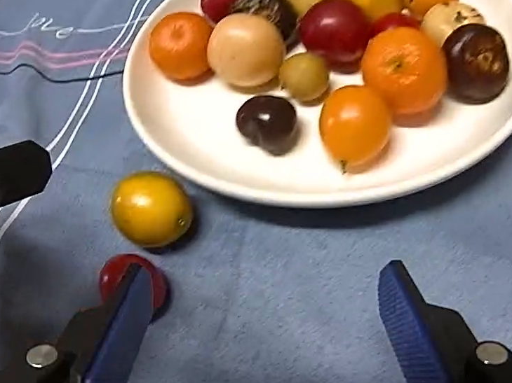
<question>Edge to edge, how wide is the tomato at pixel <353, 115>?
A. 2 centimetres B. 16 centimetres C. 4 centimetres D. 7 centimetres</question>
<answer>C</answer>
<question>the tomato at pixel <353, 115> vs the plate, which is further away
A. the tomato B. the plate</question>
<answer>B</answer>
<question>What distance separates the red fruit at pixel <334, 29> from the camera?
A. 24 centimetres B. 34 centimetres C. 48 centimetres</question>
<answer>A</answer>
